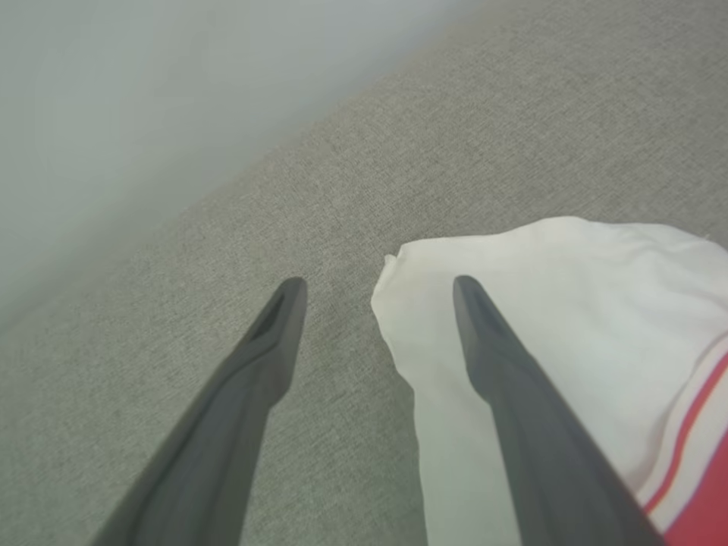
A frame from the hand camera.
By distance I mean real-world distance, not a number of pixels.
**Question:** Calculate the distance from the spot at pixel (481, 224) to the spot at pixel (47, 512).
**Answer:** 246 mm

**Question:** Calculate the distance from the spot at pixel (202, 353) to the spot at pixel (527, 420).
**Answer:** 164 mm

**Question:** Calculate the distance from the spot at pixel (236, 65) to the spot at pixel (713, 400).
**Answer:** 357 mm

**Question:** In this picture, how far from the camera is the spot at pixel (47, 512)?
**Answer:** 180 mm

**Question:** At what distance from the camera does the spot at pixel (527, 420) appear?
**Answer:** 63 mm

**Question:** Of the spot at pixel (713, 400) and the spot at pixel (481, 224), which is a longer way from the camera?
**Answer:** the spot at pixel (481, 224)

